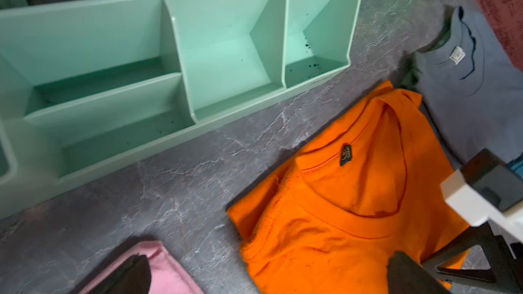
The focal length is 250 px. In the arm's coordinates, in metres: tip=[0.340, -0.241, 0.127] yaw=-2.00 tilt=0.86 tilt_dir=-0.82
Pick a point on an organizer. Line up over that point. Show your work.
Organizer: at (175, 73)
Where the gripper would land: (208, 235)
Error right in the image ≈ -0.040 m
Error up in the image ≈ 0.092 m
Image right, in the arm's axes = (cos(yaw), sin(yaw)) = (cos(-2.00), sin(-2.00)) = (-0.416, -0.909)
Image up, in the arm's axes = (-sin(yaw), cos(yaw)) = (0.909, -0.416)
Move = error right × image right + error up × image up = -0.040 × (-0.416, -0.909) + 0.092 × (0.909, -0.416) = (0.100, -0.002) m
Goal = tip + move = (0.340, -0.241) + (0.100, -0.002) = (0.440, -0.243) m
Length of the move = √(0.100² + (-0.002)²) = 0.100 m
Lined up to begin with (within 0.02 m)? 0.100 ≥ 0.02, so no
